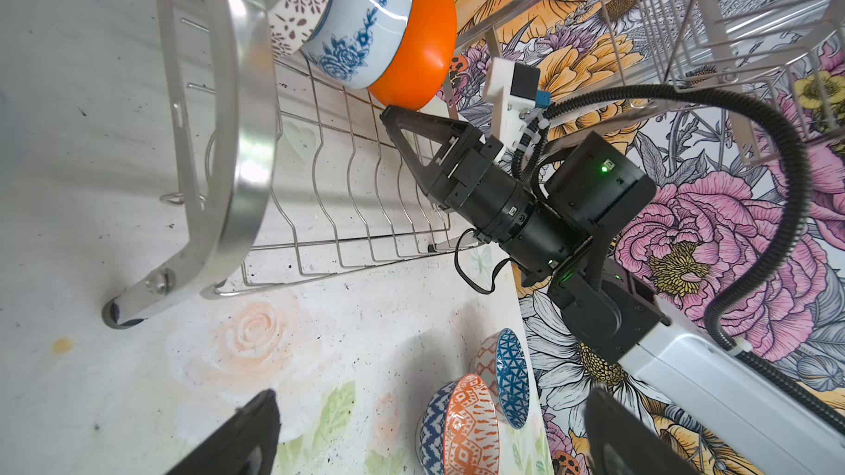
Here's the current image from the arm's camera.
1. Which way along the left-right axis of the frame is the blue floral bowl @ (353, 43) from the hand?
left
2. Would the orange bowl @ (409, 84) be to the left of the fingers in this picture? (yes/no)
yes
